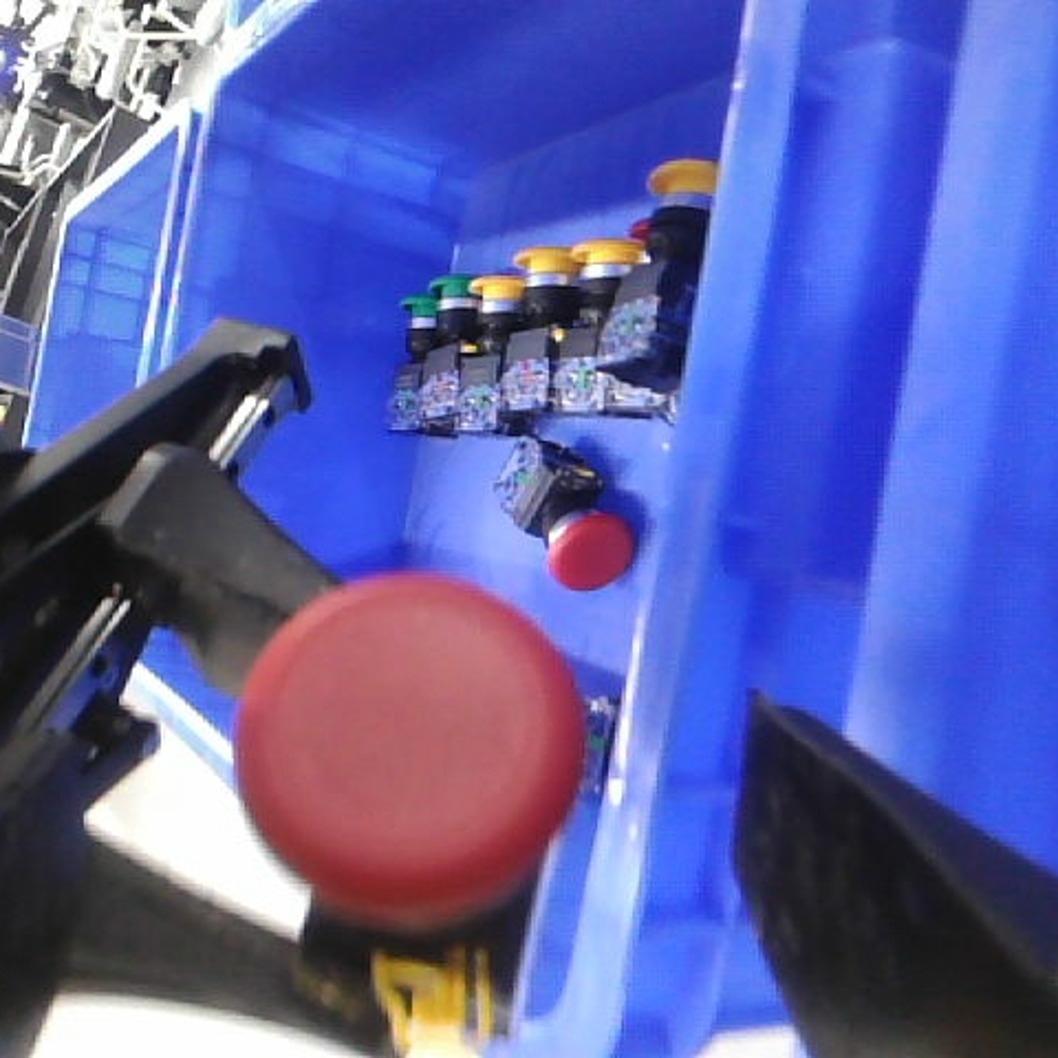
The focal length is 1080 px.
Question: Tell me how wide the dark red cap at (411, 737) is.
Answer: 0.033 meters.

Question: Need to know the nearer one: the blue crate at (911, 463) or the dark red cap at (411, 737).
Answer: The dark red cap.

